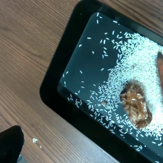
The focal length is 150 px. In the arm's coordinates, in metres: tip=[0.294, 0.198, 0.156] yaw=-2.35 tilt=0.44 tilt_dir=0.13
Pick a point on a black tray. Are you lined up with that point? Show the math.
Black tray: pixel (65, 59)
Spot straight below the gripper: (125, 87)
Gap right in the image ~ -0.107 m
Gap up in the image ~ 0.040 m
Image right, in the arm's axes = (cos(yaw), sin(yaw)) = (cos(-2.35), sin(-2.35)) = (-0.703, -0.711)
Image up, in the arm's axes = (-sin(yaw), cos(yaw)) = (0.711, -0.703)
Move = gap right * image right + gap up * image up = -0.107 * (-0.703, -0.711) + 0.040 * (0.711, -0.703) = (0.104, 0.048) m
Goal = tip + move = (0.294, 0.198) + (0.104, 0.048) = (0.398, 0.246) m
Distance to move = sqrt(0.104**2 + 0.048**2) = 0.115 m
Lined up (within 0.02 m)? 0.115 >= 0.02, so no
